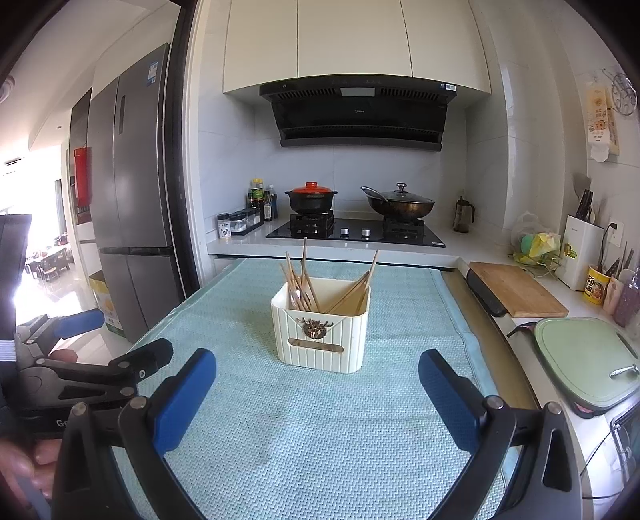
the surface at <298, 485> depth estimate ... 22.6 cm.
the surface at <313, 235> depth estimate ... 105.3 cm.
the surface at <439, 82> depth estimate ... 69.8 cm.
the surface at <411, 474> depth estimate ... 22.6 cm.
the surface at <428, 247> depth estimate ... 88.8 cm.
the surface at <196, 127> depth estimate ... 77.7 cm.
